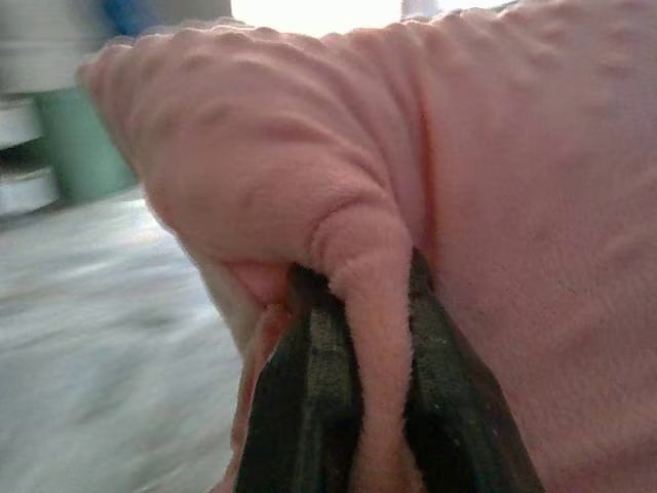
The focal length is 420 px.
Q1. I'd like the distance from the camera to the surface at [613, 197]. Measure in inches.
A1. The surface at [613, 197] sits about 4.3 in away.

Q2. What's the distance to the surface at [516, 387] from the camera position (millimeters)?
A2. It's 85 mm away.

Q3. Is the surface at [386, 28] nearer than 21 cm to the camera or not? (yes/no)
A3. yes

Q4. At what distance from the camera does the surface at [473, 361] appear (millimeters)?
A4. 62 mm, roughly.

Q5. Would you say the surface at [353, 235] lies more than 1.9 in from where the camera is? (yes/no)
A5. yes

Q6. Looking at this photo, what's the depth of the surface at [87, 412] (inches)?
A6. Maybe 37.4 in.

